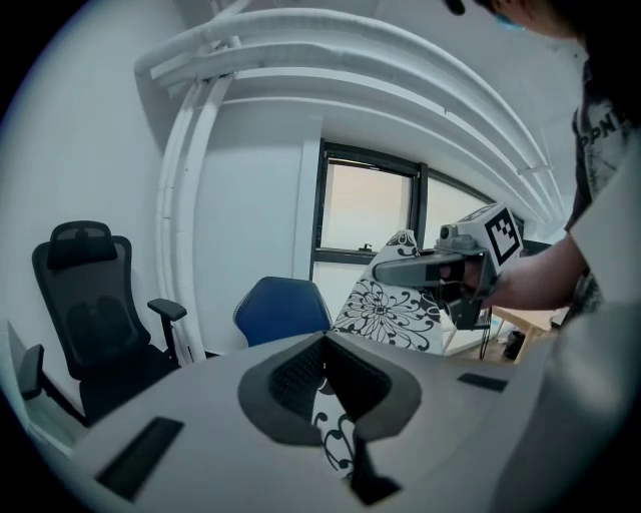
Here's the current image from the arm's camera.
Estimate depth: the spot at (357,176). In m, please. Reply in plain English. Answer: In this image, the depth of the spot at (357,176) is roughly 1.129 m.
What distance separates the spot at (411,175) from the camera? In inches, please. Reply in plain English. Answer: The distance from the camera to the spot at (411,175) is 43.2 in.
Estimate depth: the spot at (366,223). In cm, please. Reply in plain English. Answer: The spot at (366,223) lies at roughly 120.6 cm from the camera.
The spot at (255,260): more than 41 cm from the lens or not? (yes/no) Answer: yes
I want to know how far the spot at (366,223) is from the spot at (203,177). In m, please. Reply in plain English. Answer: Measured point to point, the spot at (366,223) and the spot at (203,177) are 1.225 m apart.
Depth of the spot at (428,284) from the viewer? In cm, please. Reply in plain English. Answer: The spot at (428,284) has a depth from the camera of 15.1 cm.
